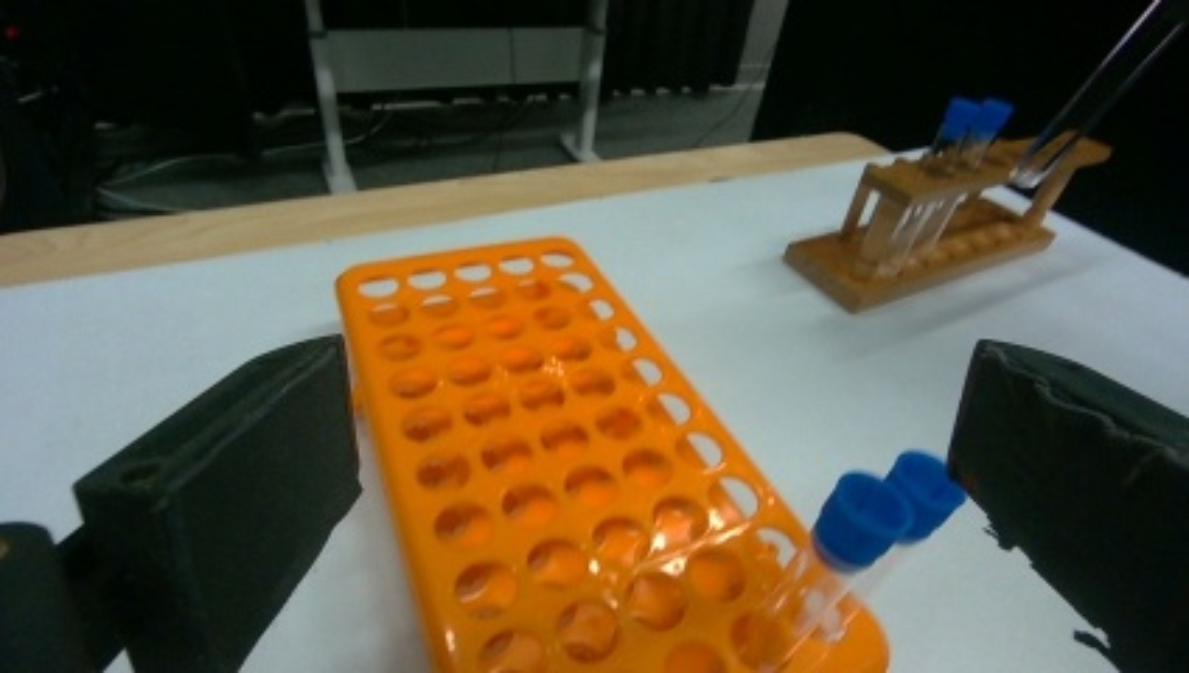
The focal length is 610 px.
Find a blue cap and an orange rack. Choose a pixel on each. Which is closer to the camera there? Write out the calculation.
Blue cap: pixel (918, 478), depth ~ 14.0 cm
Orange rack: pixel (601, 531), depth ~ 19.9 cm
Depths: 14.0 < 19.9
Closer to the camera: blue cap
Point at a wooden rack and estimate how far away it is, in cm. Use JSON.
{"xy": [873, 262], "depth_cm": 39.0}
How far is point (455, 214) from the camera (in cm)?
47.0
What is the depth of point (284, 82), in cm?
191.3
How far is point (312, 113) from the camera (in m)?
2.038
